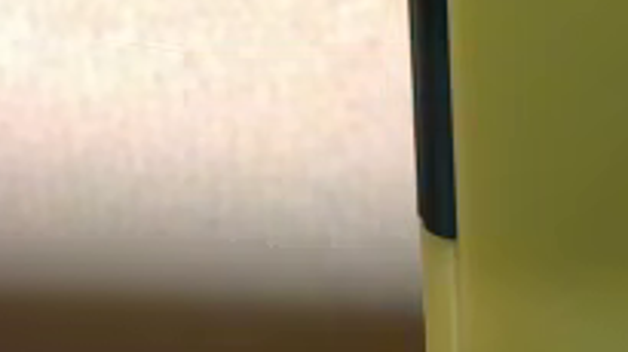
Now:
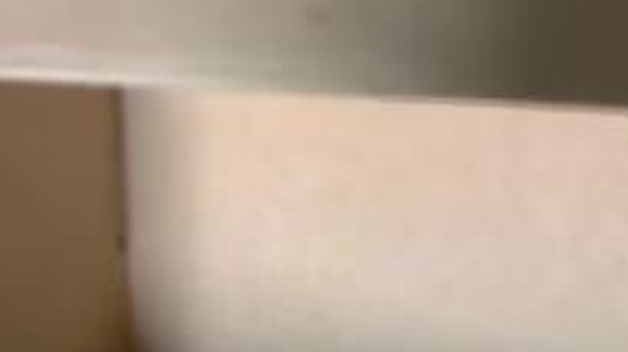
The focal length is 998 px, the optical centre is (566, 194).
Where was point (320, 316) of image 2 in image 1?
[1, 132]
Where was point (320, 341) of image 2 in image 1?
[5, 164]
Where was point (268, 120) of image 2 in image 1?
out of view
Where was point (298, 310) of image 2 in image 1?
out of view
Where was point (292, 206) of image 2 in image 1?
out of view
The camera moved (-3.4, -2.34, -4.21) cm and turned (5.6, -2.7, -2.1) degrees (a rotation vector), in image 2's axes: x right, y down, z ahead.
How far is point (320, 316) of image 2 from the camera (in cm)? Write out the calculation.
Same point in image 1: (1, 132)
Lens distortion: small
With the camera's turn undone = (1, 132) rotated by (-5.6, 2.7, 2.1) degrees = (64, 211)
Parallax in x = 64 - 320 = -256 px
Pixels from centre = 64 - 566 = -502 px
Depth = (focal length * move right - pixels from centre * move ahead) / parallax = (998 * (-3.4) - (-502) * (-4.21)) / (-256) = (-3393.2 - 2113.42) / (-256) = -5506.62 / (-256) = 21.5 cm
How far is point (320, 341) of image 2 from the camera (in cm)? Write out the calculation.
Same point in image 1: (5, 164)
Lens distortion: small
With the camera's turn undone = (5, 164) rotated by (-5.6, 2.7, 2.1) degrees = (65, 242)
Parallax in x = 65 - 320 = -255 px
Pixels from centre = 65 - 566 = -501 px
Depth = (focal length * move right - pixels from centre * move ahead) / parallax = (998 * (-3.4) - (-501) * (-4.21)) / (-255) = (-3393.2 - 2109.21) / (-255) = -5502.41 / (-255) = 21.6 cm
